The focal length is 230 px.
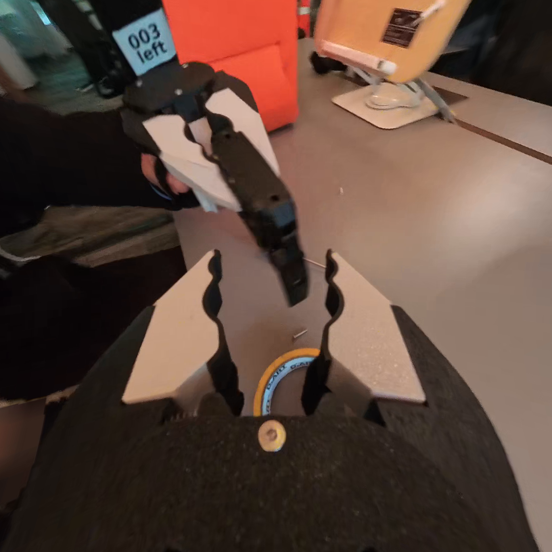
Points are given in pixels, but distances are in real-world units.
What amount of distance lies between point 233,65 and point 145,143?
0.390 m

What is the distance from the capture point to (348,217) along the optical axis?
357mm

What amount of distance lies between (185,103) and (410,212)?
32.1 centimetres

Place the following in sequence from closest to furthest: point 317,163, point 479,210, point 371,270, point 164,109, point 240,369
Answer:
point 164,109, point 240,369, point 371,270, point 479,210, point 317,163

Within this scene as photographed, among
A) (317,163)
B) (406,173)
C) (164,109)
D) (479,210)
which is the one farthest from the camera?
(317,163)

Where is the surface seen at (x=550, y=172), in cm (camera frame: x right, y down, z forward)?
(42.0, -15.8, 35.4)

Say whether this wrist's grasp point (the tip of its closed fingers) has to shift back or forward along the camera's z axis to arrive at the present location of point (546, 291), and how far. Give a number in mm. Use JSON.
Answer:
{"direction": "forward", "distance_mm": 100}

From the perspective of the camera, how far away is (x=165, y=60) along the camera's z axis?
189 mm

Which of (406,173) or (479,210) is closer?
(479,210)

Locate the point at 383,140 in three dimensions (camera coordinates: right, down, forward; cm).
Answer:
(21.7, -27.4, 46.9)

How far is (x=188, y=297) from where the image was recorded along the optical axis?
0.311 feet

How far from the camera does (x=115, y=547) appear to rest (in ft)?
0.120

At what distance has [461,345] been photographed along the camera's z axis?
0.232 metres

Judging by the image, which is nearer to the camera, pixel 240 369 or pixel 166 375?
pixel 166 375

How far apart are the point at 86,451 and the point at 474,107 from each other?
76.1 cm

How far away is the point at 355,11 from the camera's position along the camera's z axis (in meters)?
0.440

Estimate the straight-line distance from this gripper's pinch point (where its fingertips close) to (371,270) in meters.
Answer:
0.190

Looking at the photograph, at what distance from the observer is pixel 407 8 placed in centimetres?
36.3

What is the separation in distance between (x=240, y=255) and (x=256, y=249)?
0.025 m

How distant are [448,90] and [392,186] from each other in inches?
16.01

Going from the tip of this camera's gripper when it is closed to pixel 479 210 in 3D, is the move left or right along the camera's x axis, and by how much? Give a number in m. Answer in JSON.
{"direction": "right", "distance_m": 0.291}

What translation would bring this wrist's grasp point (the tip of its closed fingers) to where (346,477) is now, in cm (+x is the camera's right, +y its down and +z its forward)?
(1.4, 5.3, -10.9)

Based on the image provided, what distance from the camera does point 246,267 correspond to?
326mm

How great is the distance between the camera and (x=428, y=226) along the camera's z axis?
32.6 cm

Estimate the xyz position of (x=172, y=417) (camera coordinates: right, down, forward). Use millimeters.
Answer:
(-27, 37, 61)

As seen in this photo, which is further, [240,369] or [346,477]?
[240,369]

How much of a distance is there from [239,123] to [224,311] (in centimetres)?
20.3
